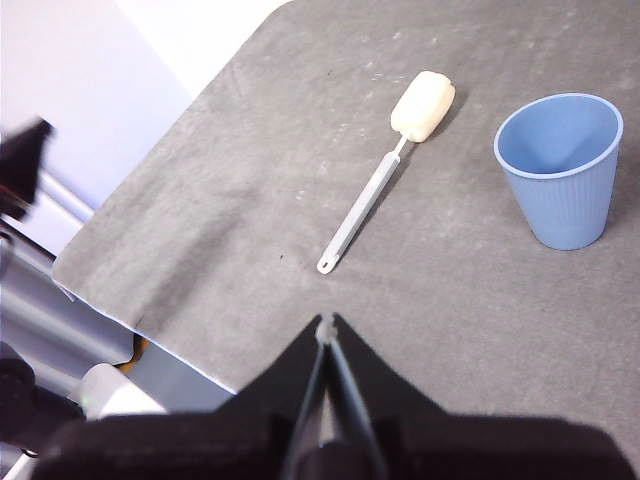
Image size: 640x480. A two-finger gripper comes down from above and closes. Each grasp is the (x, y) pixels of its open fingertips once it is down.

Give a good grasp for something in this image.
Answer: [[383, 153], [422, 161]]

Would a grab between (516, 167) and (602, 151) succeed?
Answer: No

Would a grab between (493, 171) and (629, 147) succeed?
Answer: Yes

